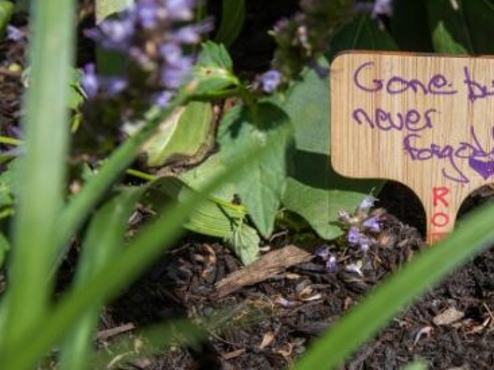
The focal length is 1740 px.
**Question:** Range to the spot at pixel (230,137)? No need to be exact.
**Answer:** 44 cm.

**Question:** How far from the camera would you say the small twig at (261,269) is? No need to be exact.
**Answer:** 49 cm.

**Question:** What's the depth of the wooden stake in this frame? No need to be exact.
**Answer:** 48 cm.

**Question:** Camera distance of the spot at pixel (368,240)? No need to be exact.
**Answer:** 50 cm.

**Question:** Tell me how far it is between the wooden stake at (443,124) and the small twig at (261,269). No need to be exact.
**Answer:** 7 cm.

